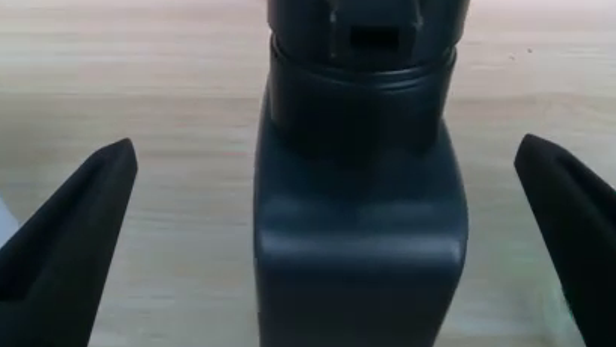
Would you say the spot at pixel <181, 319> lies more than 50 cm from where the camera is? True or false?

false

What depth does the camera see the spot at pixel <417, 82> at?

approximately 7.5 cm

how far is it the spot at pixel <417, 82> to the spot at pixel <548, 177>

approximately 5.5 cm

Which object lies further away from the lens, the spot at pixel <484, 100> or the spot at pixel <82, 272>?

the spot at pixel <484, 100>

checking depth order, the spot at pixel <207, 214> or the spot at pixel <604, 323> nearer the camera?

the spot at pixel <604, 323>

